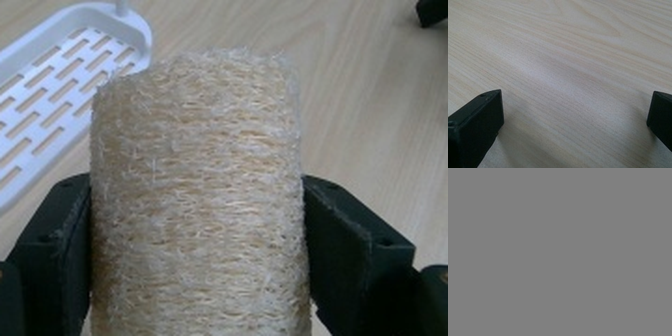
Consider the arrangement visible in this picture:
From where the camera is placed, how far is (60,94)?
21.8 cm

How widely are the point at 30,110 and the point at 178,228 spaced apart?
177 millimetres

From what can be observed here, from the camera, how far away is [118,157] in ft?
0.23

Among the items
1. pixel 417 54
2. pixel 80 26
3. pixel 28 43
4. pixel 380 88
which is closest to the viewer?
pixel 28 43

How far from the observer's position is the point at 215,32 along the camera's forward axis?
0.911 ft

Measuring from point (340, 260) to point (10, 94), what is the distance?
203mm

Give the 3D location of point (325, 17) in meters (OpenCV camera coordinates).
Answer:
(0.072, -0.109, 0.312)

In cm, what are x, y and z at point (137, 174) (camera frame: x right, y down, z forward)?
(-1.5, 0.1, 6.7)

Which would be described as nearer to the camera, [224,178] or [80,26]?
[224,178]

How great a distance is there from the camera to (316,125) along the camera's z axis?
0.24 metres

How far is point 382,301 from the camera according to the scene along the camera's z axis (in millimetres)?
71

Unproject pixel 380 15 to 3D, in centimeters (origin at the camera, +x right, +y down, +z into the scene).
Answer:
(11.4, -11.3, 32.6)

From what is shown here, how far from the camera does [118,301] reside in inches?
2.59

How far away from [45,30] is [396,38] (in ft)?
0.79

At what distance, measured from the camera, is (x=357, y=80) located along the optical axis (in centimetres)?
27.6

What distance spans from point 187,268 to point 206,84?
3.0cm

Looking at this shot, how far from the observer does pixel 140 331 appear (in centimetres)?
6.3

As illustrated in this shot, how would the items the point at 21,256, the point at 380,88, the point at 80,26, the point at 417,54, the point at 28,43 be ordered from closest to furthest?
the point at 21,256, the point at 28,43, the point at 80,26, the point at 380,88, the point at 417,54

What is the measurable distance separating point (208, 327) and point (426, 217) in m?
0.19

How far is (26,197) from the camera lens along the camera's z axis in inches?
7.08

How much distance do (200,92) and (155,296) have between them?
1.34 inches

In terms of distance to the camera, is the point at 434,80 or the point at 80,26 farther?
the point at 434,80
